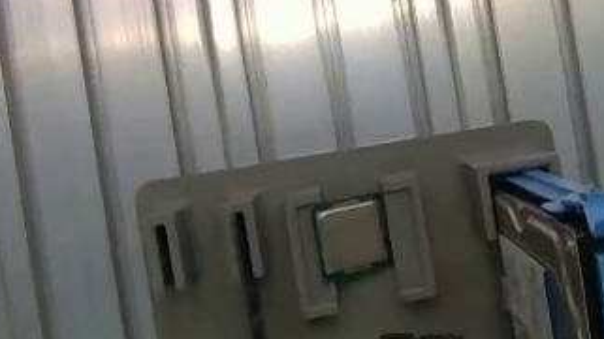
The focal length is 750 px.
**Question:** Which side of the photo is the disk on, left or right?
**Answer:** right

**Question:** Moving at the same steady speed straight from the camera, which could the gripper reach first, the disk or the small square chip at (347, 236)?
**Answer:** the disk

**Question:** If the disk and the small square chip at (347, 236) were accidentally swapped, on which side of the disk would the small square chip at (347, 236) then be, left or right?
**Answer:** right

